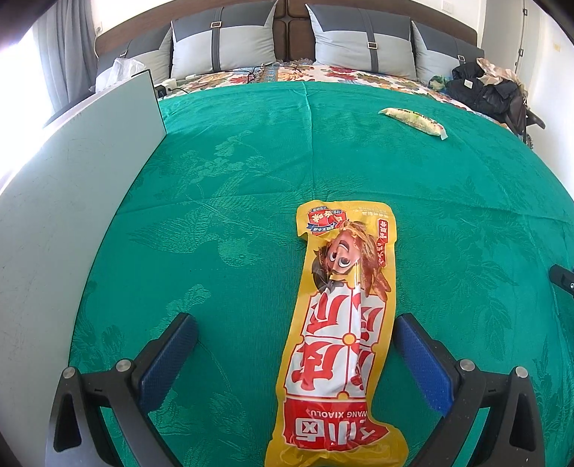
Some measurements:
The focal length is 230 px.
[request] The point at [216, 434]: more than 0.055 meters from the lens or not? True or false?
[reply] True.
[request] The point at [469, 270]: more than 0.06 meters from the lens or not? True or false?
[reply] True.
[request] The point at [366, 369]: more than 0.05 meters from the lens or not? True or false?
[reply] True.
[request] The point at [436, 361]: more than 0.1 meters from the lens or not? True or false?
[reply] False.
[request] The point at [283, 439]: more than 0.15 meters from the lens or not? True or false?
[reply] False.
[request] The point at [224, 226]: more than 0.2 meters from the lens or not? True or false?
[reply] False.
